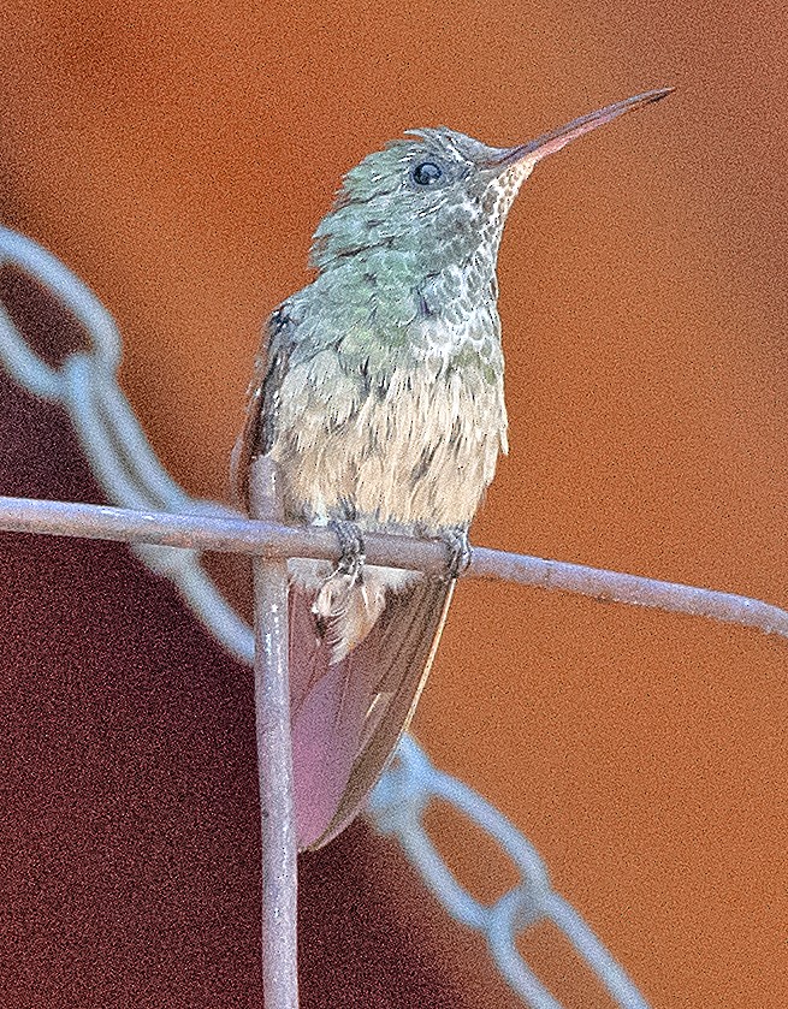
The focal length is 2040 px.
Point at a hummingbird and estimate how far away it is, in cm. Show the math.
Position in the image: (384, 431)
Edges: (312, 846), (444, 130)
Size in pixels = sqrt((444 - 312)^2 + (846 - 130)^2) = 728 px
Real size ≈ 7.8 cm
Depth = focal length * real size / size in pixels = 2040 * 7.8 / 728 = 21.9 cm
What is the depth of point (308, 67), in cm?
25.2
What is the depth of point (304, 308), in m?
0.218
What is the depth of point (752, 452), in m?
0.258
